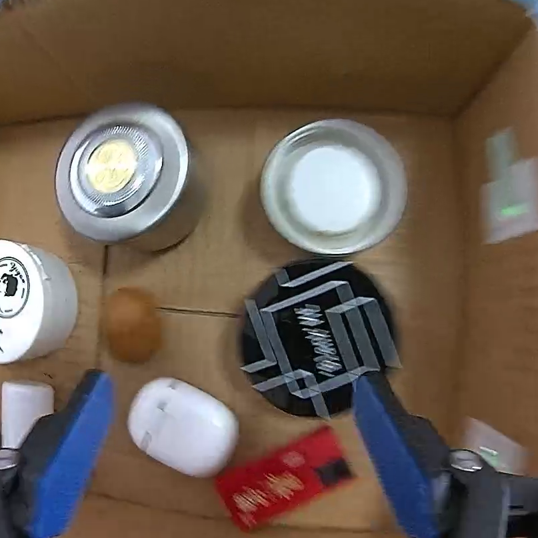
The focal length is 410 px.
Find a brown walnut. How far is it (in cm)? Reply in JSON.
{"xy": [132, 323], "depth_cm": 20.2}
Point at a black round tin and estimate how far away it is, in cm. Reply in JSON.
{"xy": [319, 335], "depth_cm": 17.1}
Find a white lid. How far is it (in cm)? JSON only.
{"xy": [335, 187], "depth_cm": 17.9}
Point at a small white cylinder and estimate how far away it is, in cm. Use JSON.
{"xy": [25, 410], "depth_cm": 19.4}
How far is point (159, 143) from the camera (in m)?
0.17
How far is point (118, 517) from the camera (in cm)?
19.2
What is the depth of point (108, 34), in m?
0.16
